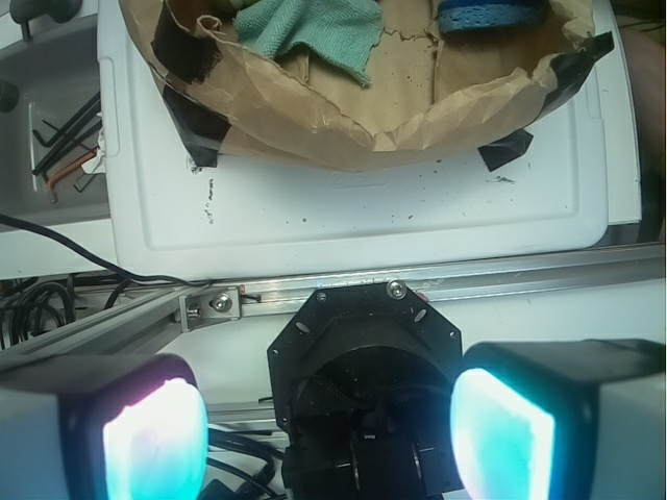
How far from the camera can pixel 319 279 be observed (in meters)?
0.297

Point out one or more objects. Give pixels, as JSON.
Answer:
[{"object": "aluminium rail", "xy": [417, 286]}, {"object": "white tray", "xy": [365, 202]}]
